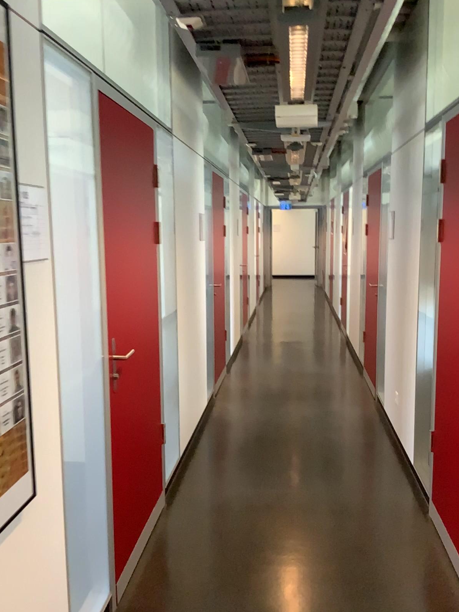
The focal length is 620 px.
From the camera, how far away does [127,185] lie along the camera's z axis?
2.74 metres

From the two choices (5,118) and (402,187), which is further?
(402,187)

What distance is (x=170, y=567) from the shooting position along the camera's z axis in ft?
9.50

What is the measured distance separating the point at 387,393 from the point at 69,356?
3.30 meters

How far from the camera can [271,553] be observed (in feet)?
9.90

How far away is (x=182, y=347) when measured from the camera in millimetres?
4328

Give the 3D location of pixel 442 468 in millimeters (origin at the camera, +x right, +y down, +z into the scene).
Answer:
(1034, 790, 2972)

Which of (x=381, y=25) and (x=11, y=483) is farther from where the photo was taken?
(x=381, y=25)

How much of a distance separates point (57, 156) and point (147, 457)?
66.2 inches

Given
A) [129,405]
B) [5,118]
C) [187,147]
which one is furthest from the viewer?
[187,147]

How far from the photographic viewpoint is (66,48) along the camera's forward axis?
2.02 m

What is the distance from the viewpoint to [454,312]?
8.87 ft

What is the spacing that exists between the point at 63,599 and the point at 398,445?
9.20 ft

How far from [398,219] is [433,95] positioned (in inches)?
32.9

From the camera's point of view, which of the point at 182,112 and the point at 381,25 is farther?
the point at 182,112

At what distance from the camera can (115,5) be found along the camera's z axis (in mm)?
3797

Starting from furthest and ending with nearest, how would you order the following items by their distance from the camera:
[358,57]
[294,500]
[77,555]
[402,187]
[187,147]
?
[187,147]
[402,187]
[294,500]
[358,57]
[77,555]

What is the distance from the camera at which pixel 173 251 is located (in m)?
3.97

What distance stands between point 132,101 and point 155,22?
138cm

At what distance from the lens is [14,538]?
1.64 meters

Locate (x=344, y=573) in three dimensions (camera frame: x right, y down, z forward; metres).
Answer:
(0.53, 1.23, 2.83)

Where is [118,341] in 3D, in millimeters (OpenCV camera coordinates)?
(-483, 154, 2687)

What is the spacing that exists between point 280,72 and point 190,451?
8.98 feet
